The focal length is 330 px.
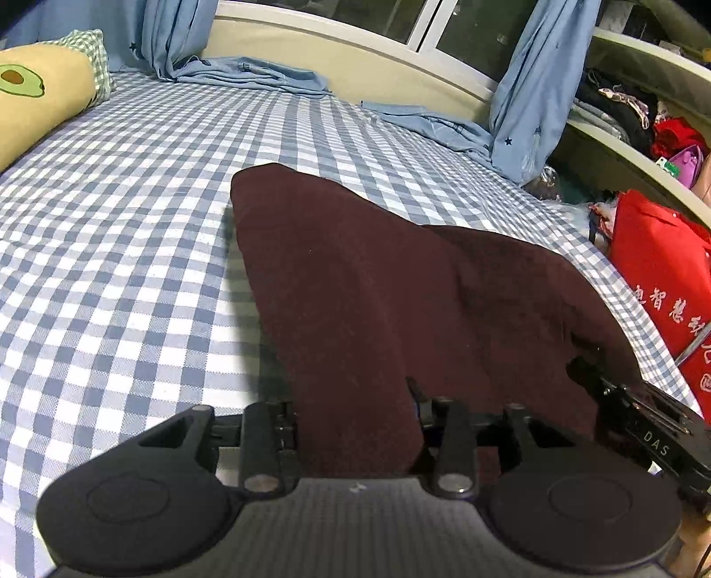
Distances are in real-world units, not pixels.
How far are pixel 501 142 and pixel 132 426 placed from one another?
1296mm

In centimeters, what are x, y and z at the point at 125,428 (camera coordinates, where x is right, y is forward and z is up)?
(-12.5, 13.3, -6.5)

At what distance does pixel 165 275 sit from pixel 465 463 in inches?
9.28

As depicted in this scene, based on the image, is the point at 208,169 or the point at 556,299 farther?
the point at 208,169

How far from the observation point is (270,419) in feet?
0.297

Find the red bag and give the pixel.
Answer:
(657, 262)

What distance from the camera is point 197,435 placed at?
0.076 metres

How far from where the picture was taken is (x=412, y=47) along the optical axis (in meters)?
1.024

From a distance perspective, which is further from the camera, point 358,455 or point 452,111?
point 452,111

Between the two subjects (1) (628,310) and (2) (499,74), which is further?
(2) (499,74)

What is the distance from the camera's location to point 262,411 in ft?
0.310

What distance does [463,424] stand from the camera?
8.6 cm

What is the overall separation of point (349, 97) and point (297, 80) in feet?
0.804

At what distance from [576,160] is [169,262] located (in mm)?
1604

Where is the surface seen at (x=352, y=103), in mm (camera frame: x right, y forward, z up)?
(-25, 1026, 734)

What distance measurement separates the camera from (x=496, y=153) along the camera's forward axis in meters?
1.028

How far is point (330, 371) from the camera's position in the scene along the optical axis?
0.443 feet

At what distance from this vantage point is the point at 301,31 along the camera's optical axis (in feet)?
2.790
